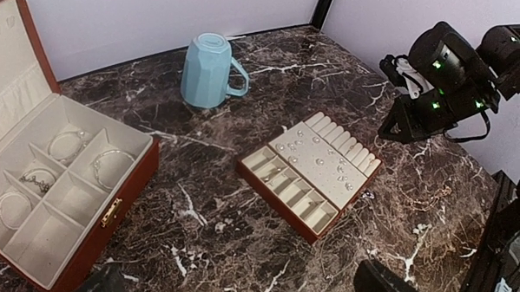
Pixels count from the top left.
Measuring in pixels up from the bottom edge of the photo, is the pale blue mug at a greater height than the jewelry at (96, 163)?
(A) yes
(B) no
(A)
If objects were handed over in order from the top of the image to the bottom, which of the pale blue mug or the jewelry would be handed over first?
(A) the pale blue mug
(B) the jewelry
(A)
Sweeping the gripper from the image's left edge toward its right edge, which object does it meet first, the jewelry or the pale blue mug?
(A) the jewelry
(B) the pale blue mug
(A)
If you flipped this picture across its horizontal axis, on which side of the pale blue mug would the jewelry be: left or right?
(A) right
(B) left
(B)
